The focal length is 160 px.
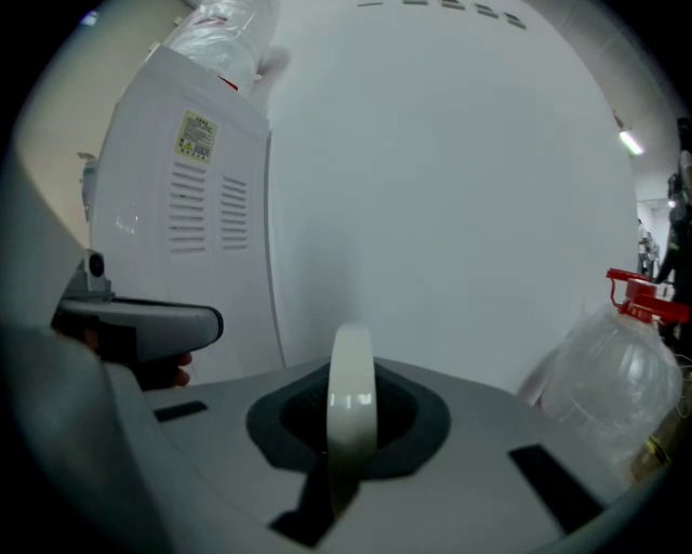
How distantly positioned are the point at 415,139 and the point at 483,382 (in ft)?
1.72

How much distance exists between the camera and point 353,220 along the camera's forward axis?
10.78 inches

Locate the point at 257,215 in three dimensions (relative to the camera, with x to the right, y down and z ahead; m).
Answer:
(-0.179, -0.116, 0.282)

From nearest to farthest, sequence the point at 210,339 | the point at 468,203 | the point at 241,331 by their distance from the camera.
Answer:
the point at 210,339, the point at 468,203, the point at 241,331

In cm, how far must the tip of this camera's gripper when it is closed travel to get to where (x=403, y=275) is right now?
20.0

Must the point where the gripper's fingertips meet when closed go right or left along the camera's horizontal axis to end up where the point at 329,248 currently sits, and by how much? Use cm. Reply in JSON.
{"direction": "left", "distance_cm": 3.1}

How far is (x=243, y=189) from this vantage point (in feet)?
0.79

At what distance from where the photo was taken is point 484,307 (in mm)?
249

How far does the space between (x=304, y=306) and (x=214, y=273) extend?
0.18m

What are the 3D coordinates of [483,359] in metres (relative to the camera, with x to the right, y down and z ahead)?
(0.281, 0.178, 0.264)

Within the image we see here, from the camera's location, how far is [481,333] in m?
0.26

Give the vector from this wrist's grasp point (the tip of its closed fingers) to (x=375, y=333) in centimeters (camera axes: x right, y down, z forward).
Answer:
(5.7, 6.0, 19.7)

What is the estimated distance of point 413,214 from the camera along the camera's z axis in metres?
0.25

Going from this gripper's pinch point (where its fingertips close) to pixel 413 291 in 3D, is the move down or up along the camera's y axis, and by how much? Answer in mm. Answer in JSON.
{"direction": "up", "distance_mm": 25}

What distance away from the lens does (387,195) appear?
0.833 feet

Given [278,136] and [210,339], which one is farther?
[278,136]

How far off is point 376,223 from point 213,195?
0.865 ft

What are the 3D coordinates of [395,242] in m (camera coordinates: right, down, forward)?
(0.076, -0.055, 0.266)

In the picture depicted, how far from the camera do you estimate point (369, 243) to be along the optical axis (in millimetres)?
275

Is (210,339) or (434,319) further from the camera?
(434,319)

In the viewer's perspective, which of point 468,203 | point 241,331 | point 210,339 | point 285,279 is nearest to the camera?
point 210,339

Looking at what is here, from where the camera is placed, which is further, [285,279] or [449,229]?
[285,279]

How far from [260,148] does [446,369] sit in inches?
23.35

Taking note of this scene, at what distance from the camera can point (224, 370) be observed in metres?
0.22

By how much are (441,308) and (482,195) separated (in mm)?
213

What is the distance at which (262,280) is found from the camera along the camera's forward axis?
0.31 metres

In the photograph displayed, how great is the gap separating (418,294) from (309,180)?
0.29 meters
